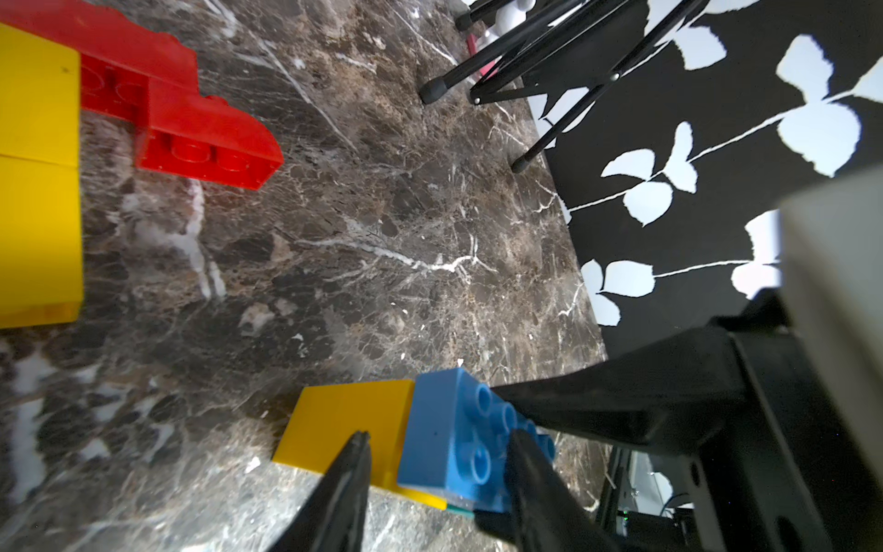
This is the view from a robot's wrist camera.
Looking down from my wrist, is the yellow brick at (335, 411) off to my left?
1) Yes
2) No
1)
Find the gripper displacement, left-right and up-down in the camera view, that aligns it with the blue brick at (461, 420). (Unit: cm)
1 centimeter to the right, then 1 centimeter up
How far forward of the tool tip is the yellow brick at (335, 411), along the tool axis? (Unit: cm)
3 centimeters
